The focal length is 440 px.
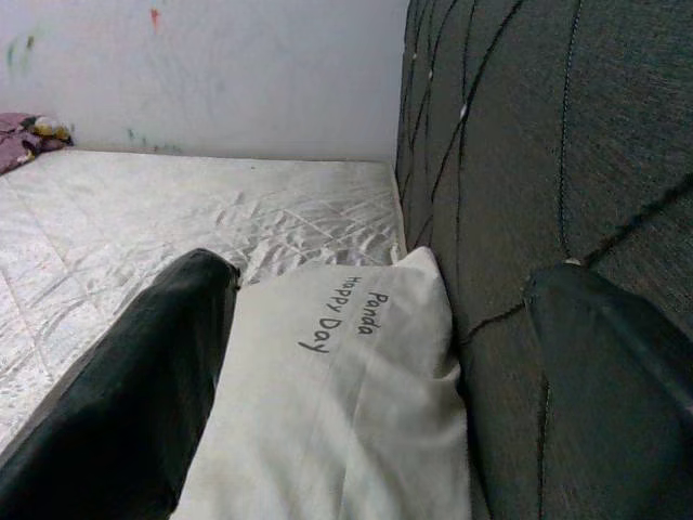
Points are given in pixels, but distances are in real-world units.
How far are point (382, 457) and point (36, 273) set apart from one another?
77.6 cm

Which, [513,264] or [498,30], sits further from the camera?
[498,30]

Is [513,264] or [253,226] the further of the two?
[253,226]

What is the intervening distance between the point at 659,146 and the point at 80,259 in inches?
36.69

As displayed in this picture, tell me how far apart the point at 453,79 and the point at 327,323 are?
1.102 feet

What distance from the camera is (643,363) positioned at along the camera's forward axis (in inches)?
2.57

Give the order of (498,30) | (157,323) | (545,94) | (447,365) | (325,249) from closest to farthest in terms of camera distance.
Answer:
(157,323)
(545,94)
(498,30)
(447,365)
(325,249)

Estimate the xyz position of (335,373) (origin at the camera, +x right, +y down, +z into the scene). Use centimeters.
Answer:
(-1.1, 10.3, 38.7)

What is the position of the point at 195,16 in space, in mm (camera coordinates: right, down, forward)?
(-410, -645, 1182)

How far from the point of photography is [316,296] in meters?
0.510

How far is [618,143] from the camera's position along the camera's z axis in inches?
7.96

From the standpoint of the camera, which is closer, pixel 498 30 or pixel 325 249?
pixel 498 30

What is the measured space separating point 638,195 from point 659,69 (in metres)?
0.051

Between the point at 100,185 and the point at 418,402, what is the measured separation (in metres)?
1.085

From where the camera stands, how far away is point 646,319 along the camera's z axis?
72mm

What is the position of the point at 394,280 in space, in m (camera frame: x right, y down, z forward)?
(0.059, 0.030, 0.546)

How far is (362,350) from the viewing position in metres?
0.418

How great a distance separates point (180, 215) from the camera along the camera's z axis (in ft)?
3.318

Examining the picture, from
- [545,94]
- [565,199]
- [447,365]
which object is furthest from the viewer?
[447,365]

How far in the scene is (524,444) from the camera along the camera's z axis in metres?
0.277

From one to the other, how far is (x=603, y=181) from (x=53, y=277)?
0.882 metres

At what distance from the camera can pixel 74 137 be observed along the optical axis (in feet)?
4.519

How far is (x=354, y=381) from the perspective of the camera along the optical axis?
1.252 feet
